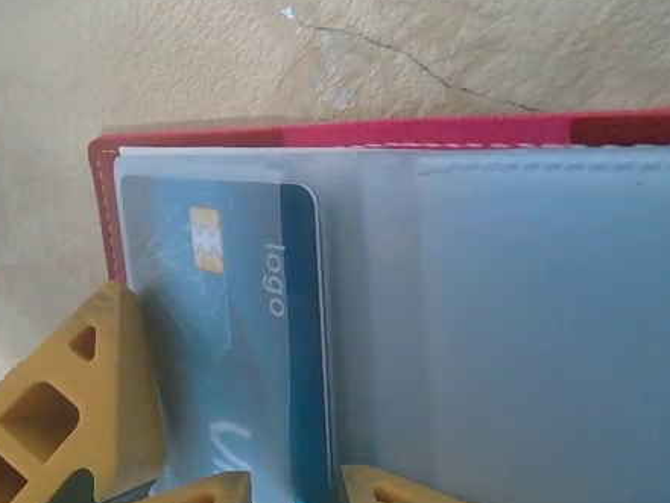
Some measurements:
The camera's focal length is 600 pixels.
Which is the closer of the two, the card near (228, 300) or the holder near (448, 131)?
the holder
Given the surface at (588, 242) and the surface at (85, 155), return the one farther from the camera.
the surface at (85, 155)
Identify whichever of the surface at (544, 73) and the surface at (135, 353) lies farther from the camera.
the surface at (135, 353)
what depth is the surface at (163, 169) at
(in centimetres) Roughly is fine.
approximately 11 centimetres
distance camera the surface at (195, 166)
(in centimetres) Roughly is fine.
approximately 10 centimetres
